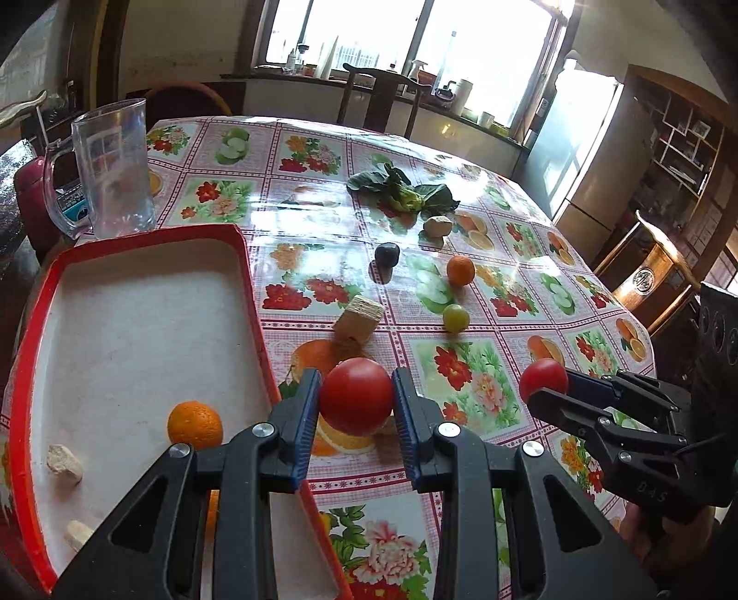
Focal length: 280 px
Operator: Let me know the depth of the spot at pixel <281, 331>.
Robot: 0.215 m
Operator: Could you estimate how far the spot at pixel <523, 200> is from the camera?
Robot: 0.558 m
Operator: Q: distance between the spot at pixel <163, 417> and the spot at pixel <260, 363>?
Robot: 0.080 m
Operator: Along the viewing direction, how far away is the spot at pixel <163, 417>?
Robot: 0.143 m
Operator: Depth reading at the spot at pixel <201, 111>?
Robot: 1.151 m
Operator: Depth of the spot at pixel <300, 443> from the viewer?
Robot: 0.076 m
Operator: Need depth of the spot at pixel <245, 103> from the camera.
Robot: 1.196 m
